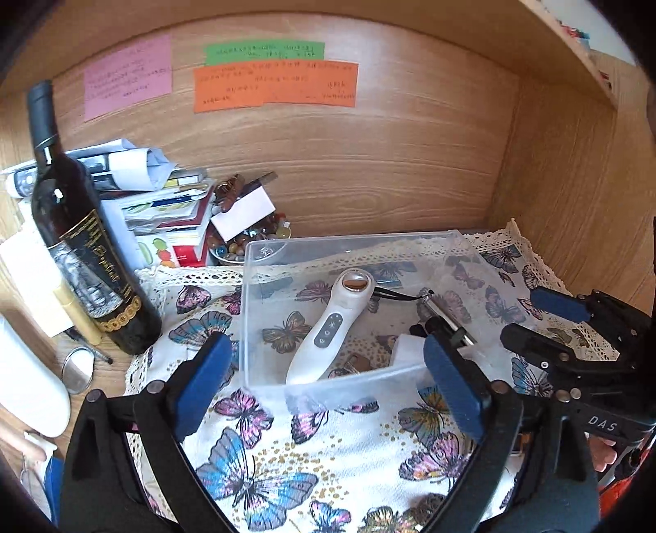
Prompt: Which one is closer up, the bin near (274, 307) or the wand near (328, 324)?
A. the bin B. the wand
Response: B. the wand

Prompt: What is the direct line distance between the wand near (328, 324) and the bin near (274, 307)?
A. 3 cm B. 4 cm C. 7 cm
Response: C. 7 cm

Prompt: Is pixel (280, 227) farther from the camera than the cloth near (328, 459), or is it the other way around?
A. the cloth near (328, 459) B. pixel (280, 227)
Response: B. pixel (280, 227)

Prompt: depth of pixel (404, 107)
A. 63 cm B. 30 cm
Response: B. 30 cm

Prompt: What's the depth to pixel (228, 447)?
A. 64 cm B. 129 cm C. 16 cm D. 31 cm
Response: C. 16 cm

